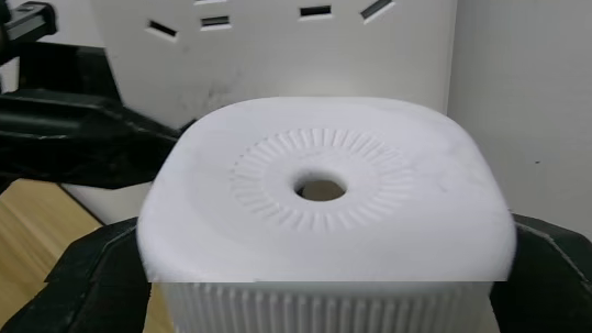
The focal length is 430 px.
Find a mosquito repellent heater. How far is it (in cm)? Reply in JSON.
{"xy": [326, 239], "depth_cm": 6.6}
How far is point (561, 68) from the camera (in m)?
0.121
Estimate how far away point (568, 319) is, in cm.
6.8
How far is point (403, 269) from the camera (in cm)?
6.2
